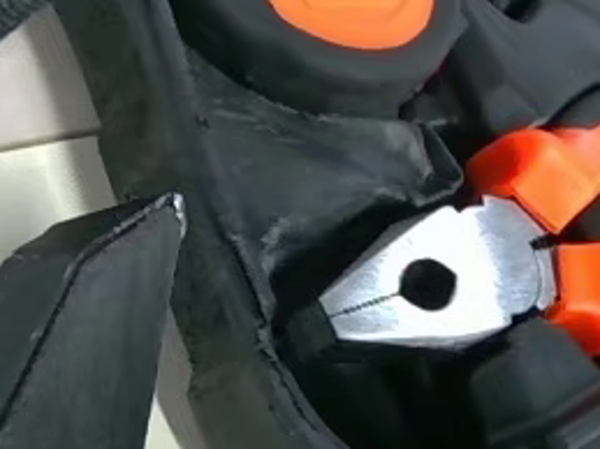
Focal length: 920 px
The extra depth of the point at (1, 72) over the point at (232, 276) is 31mm.
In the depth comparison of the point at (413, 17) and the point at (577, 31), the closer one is the point at (413, 17).
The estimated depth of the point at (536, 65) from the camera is 172mm.
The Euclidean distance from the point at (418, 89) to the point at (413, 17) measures 12mm.
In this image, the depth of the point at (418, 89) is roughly 149mm.
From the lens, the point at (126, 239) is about 89mm away.
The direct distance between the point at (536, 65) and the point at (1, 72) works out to 95mm.
